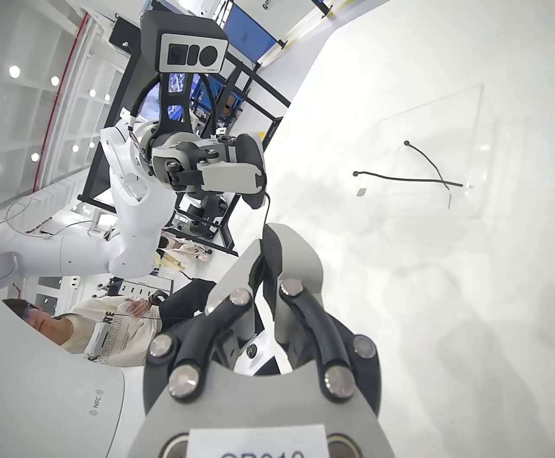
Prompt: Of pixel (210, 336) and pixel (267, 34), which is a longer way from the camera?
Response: Pixel (267, 34).

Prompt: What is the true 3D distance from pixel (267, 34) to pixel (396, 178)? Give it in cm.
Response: 281.6 centimeters.

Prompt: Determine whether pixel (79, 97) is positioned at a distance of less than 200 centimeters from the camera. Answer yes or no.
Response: No.

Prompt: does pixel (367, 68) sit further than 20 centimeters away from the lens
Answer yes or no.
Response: Yes.

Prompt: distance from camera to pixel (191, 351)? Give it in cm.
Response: 6.5 centimeters.

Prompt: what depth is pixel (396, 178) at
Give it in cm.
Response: 23.2 centimeters.

